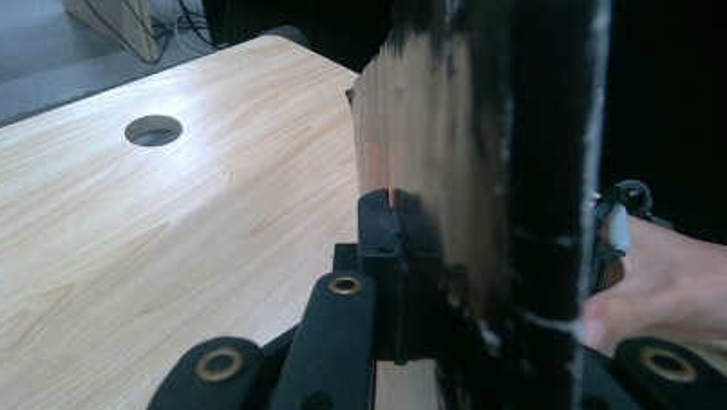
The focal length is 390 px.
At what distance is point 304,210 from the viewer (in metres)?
0.331

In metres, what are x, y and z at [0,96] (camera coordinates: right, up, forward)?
(-1.145, 0.343, 1.204)

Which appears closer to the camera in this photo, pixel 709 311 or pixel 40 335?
pixel 709 311

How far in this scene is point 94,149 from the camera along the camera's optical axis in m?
0.334

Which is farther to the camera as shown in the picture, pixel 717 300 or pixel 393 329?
pixel 717 300

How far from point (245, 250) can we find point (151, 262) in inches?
2.52

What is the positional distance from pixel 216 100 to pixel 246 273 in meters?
0.224

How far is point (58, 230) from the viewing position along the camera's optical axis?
0.275 m

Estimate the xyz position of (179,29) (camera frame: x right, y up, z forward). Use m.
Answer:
(-0.782, 0.747, 1.634)

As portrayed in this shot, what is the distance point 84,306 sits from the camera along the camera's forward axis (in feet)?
0.795

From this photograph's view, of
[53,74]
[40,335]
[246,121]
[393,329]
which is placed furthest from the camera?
[53,74]

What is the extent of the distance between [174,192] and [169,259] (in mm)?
67

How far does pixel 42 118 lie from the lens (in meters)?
0.349

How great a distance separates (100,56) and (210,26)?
476mm

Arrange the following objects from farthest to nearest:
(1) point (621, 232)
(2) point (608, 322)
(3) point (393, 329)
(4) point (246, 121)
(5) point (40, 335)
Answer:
(4) point (246, 121) > (5) point (40, 335) > (1) point (621, 232) > (2) point (608, 322) > (3) point (393, 329)

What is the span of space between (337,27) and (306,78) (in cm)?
111.6

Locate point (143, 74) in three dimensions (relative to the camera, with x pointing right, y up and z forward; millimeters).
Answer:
(-813, 482, 1420)

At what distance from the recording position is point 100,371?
219mm

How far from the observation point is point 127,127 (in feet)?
1.187

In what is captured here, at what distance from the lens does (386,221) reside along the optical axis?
10.0 cm

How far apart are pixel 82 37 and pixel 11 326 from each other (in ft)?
5.696

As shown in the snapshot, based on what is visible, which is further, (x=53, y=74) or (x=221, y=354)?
(x=53, y=74)

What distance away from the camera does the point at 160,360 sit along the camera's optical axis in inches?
9.02
